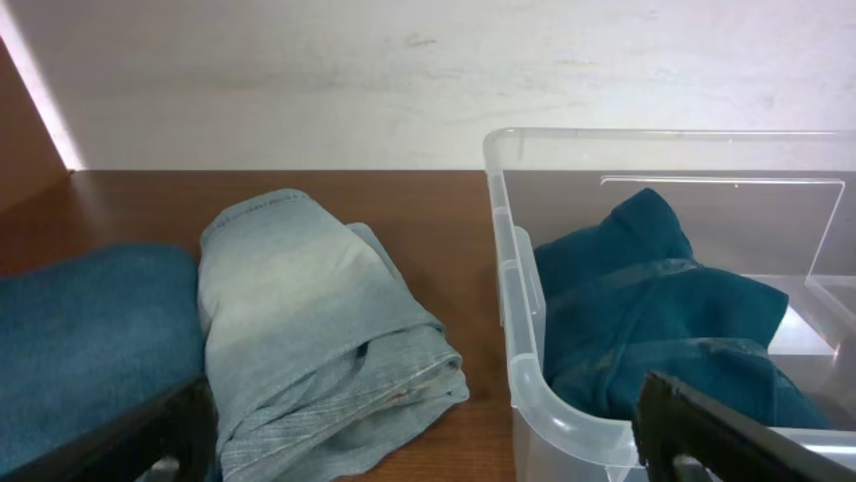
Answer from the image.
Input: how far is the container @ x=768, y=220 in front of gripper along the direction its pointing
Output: 269 mm
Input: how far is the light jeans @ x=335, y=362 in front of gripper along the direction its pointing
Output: 131 mm
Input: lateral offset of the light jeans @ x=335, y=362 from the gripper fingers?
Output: 56 mm to the left
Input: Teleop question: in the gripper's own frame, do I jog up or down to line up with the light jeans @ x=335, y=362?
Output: down
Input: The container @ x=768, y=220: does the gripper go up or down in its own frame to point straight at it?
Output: down
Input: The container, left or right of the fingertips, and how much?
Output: 290 mm to the right
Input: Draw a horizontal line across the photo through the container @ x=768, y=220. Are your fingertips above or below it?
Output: below
